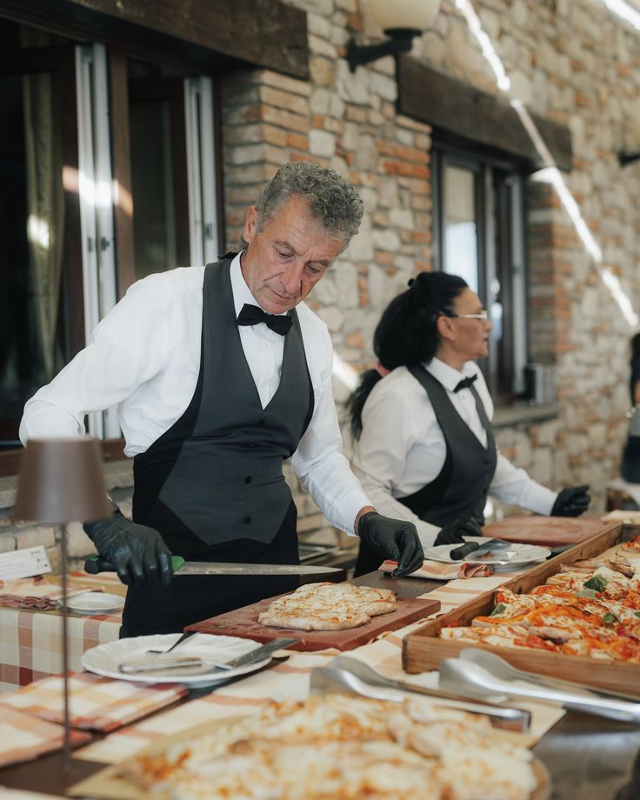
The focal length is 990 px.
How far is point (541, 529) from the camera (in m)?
2.867
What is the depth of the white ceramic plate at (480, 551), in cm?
242.6
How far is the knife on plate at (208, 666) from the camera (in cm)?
149.3
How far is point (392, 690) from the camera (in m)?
1.370
